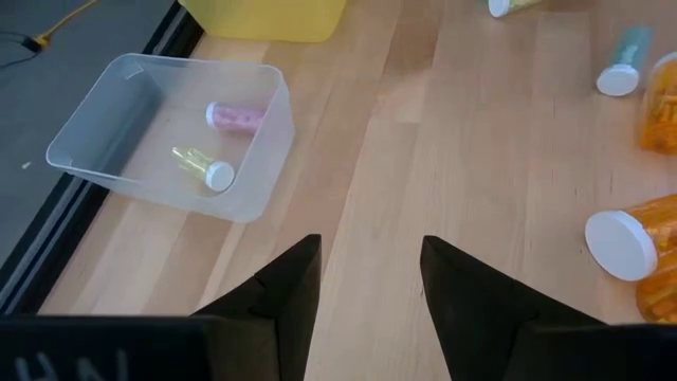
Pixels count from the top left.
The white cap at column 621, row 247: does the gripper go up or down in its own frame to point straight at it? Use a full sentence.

For pointing at the white cap at column 621, row 247, the required vertical shift in the gripper's own frame is down.

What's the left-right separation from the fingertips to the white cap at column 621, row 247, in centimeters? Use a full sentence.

I need to move sideways to line up with the white cap at column 621, row 247, and the move is 16.6 cm right.

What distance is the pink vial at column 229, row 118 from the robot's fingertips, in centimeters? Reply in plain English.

Straight-line range from the fingertips to the pink vial at column 229, row 118: 27.3 cm.

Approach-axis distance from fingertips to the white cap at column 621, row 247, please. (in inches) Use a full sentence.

Along the gripper's pointing direction, the white cap at column 621, row 247 lies ahead of the fingertips by 3.7 in.

